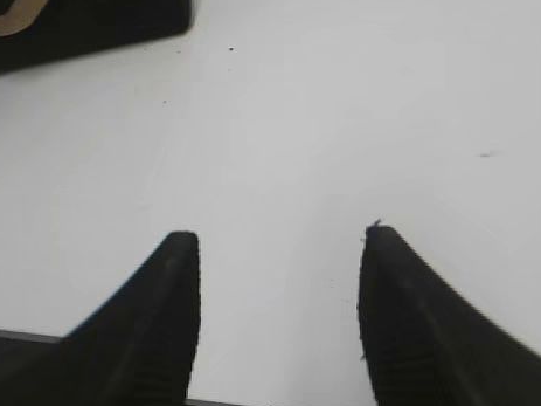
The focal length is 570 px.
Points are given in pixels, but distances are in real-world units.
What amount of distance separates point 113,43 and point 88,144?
9.4 cm

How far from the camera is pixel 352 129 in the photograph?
0.407m

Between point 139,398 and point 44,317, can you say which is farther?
point 44,317

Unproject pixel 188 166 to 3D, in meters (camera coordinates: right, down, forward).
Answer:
(-0.057, -0.025, 0.402)

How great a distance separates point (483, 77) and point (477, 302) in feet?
0.579

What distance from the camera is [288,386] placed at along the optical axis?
325mm

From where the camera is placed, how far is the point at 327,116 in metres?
0.414

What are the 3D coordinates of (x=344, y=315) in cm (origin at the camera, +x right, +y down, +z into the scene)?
(4.3, 6.5, 34.2)

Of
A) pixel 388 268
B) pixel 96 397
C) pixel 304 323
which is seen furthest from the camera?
pixel 304 323

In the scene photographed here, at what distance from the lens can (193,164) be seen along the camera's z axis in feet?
1.320

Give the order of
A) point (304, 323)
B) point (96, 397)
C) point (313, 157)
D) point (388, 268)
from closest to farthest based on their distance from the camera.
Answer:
1. point (96, 397)
2. point (388, 268)
3. point (304, 323)
4. point (313, 157)

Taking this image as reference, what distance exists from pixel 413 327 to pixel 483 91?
1.217 ft

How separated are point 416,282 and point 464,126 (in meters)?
0.334

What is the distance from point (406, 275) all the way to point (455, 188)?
0.977 feet

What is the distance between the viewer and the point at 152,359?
8.5 centimetres

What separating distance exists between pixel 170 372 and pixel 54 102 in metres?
0.389

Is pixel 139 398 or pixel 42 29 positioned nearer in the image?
pixel 139 398

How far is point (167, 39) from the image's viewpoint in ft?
1.530

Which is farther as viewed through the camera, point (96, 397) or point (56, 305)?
point (56, 305)

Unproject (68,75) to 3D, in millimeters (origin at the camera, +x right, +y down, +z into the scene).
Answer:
(-160, -101, 454)

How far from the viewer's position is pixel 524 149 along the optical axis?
1.273 ft

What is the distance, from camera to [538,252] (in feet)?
1.153

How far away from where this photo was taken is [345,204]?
377 millimetres
